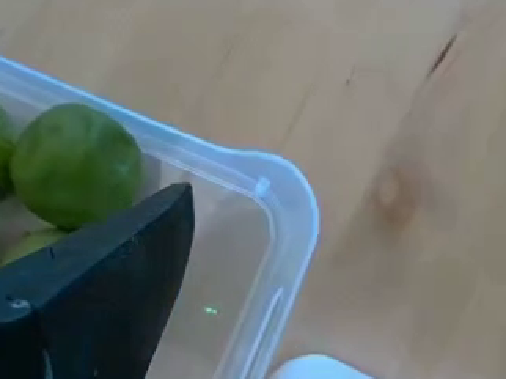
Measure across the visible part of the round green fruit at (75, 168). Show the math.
Actual span: about 4.7 cm
Edges: (49, 222), (103, 114)
Span in pixels = sqrt((103 - 49)^2 + (222 - 114)^2) = 121 px
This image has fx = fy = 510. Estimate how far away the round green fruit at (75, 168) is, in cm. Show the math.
Depth = focal length * actual span / span in pixels = 510 * 4.7 / 121 = 19.8 cm
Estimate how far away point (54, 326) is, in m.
0.065
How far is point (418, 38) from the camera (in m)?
0.271
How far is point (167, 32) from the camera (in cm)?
25.7
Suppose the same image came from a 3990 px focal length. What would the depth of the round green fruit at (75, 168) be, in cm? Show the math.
Depth = focal length * actual span / span in pixels = 3990 * 4.7 / 121 = 155.0 cm
